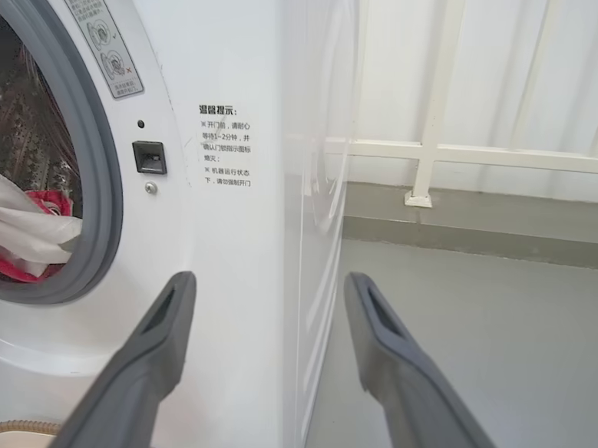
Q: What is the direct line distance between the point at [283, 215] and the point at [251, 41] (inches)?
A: About 3.7 inches, straight-line.
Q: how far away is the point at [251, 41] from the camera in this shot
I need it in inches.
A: 6.9 inches.
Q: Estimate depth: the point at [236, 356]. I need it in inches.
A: The depth is 11.0 inches.
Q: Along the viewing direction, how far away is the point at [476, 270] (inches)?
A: About 35.9 inches.
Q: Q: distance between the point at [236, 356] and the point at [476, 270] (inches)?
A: Best guess: 30.5 inches.
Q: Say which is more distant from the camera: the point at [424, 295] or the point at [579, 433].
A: The point at [424, 295] is farther.
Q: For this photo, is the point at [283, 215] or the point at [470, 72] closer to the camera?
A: I'd say the point at [283, 215].
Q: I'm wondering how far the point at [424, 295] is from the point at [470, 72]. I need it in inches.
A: Just about 22.1 inches.
